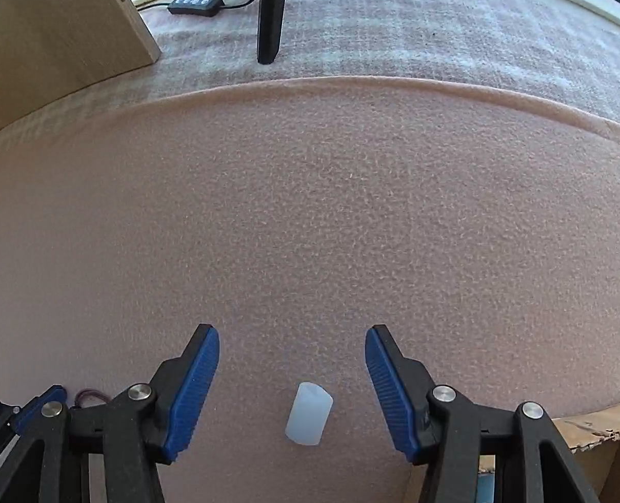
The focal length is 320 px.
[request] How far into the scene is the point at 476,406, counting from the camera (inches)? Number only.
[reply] 2.7
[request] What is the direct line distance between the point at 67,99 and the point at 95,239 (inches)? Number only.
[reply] 8.0
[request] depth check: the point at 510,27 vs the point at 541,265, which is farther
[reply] point at 510,27
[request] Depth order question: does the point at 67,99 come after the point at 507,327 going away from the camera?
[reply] Yes.
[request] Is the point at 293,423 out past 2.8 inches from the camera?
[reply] Yes.
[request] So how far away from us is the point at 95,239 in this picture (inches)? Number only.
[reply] 7.7
